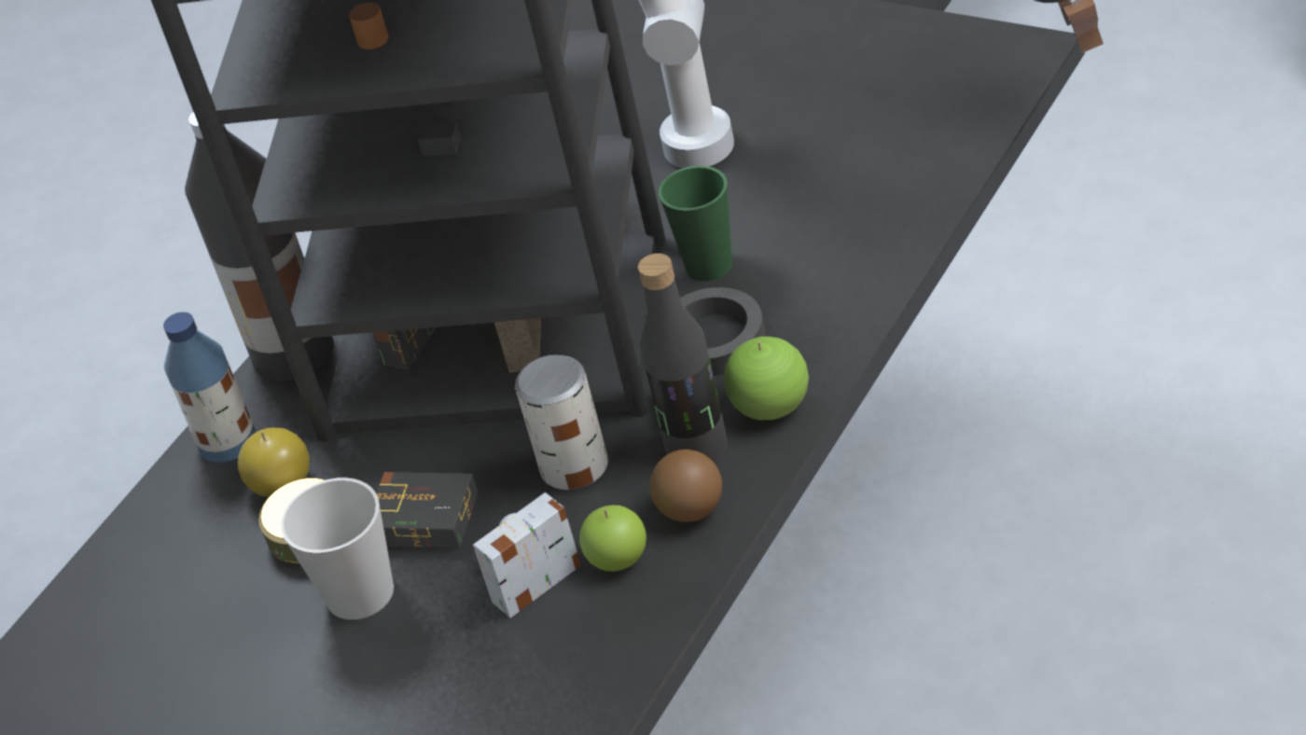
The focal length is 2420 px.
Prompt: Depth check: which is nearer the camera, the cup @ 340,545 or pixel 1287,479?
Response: Should be the cup @ 340,545.

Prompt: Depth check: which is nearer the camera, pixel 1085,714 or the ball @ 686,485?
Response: Should be the ball @ 686,485.

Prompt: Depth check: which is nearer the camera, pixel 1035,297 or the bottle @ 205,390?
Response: Should be the bottle @ 205,390.

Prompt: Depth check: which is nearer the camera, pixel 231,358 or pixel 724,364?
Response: Should be pixel 724,364.

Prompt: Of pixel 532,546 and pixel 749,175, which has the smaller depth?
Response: Pixel 532,546 is in front.

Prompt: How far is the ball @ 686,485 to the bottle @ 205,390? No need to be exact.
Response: Roughly 0.5 m in a straight line.

